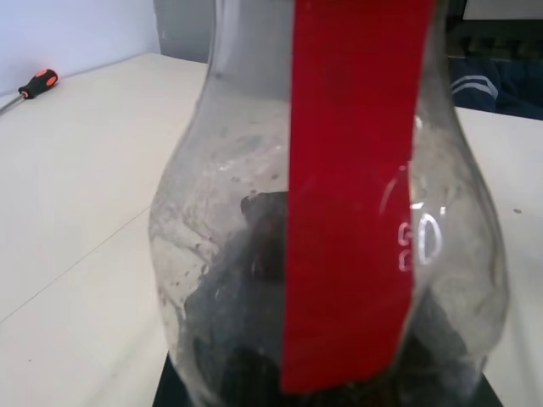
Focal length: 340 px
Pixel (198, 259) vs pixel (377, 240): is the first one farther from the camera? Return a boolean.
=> true
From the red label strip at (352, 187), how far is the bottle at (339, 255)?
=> 1.7 cm
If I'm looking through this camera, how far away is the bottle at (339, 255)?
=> 8.2 cm
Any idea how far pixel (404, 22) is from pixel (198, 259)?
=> 14.2 cm
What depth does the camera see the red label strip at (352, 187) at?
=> 8.4 cm
